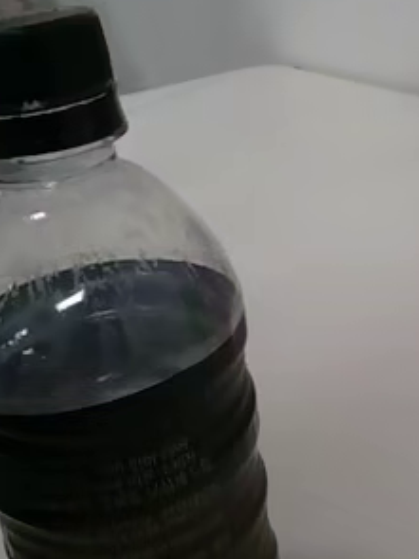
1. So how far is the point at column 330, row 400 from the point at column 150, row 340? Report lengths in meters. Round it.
That's roughly 0.20 meters.
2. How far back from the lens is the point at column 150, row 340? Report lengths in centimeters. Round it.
Roughly 14 centimeters.
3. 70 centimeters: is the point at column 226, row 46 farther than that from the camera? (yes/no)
Yes.
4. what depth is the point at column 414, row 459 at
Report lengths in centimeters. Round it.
It's 29 centimeters away.
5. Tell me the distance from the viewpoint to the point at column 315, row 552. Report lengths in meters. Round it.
About 0.25 meters from the camera.
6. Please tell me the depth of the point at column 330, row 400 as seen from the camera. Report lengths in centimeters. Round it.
Looks like 33 centimeters.
